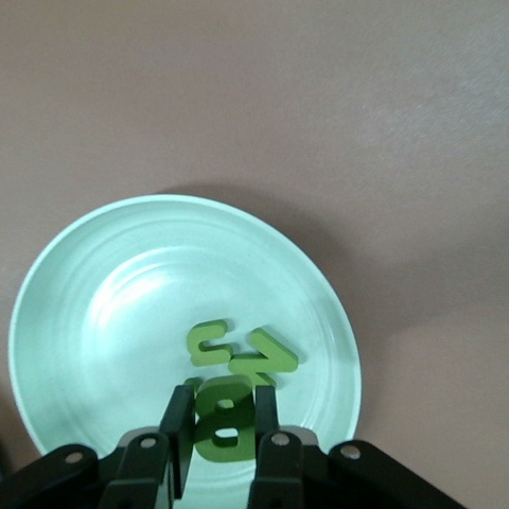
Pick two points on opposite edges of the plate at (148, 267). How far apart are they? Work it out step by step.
True span ≈ 18.7 cm
Opposite edges: (11, 327), (348, 321)
Span in the image = √((348 − 11)² + (327 − 321)²) = 337 px
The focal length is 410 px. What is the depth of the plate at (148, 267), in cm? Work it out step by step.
Depth = focal length × true span ÷ span in the image = 410 × 18.7 ÷ 337 = 22.8 cm
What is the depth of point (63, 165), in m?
0.24
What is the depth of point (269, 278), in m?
0.23
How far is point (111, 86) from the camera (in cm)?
23.0
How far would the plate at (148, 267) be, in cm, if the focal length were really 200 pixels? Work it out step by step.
Depth = focal length × true span ÷ span in the image = 200 × 18.7 ÷ 337 = 11.1 cm
